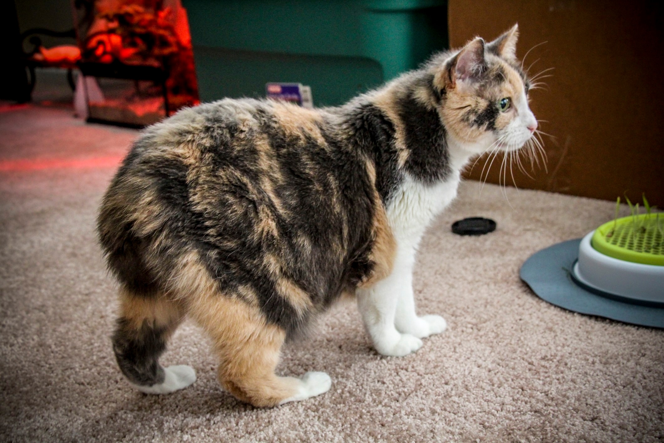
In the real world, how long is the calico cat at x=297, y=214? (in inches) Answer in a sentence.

It measures roughly 17.3 inches.

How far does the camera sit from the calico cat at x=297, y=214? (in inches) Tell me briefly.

29.1 inches.

